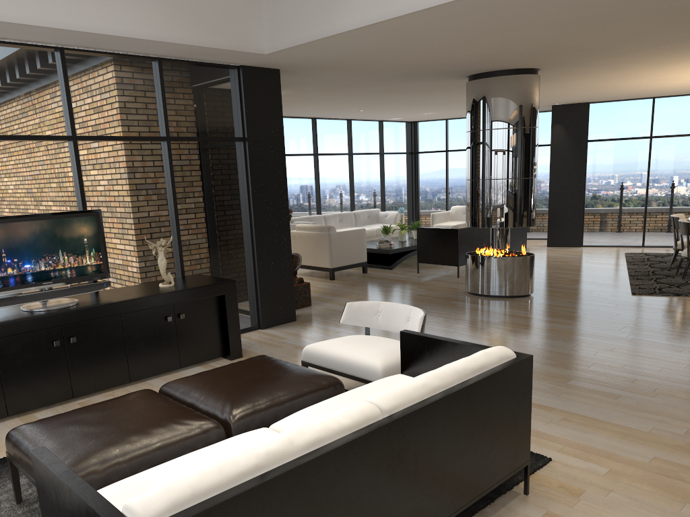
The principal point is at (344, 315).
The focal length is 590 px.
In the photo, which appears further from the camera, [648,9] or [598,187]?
[598,187]

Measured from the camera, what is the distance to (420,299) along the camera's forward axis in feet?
25.4

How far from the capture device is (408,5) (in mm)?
4254

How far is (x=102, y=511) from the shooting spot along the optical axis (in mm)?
1677

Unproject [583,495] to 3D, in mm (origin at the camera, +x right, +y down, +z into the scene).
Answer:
(1213, 913, 3021)

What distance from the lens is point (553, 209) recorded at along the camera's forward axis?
1186cm

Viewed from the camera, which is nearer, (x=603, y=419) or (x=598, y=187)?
(x=603, y=419)

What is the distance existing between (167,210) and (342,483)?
171 inches

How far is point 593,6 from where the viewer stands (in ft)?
14.1

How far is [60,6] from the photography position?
4227 millimetres

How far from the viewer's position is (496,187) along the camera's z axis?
287 inches

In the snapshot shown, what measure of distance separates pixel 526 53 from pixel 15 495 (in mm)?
5822

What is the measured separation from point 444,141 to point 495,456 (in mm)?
12008

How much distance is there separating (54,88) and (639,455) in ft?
16.6

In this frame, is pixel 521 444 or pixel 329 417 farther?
pixel 521 444

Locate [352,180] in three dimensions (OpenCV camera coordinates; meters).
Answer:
(0.17, -2.90, 12.74)

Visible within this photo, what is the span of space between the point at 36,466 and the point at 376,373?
2.19 metres

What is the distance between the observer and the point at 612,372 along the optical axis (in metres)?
4.75

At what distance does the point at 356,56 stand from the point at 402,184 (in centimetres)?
829

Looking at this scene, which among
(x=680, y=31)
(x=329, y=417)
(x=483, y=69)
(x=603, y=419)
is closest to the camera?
(x=329, y=417)

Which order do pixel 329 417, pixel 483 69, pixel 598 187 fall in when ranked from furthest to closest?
pixel 598 187 → pixel 483 69 → pixel 329 417

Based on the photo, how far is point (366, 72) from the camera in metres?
6.71

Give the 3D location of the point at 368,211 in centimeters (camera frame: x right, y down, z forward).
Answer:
(52, -224, 1281)
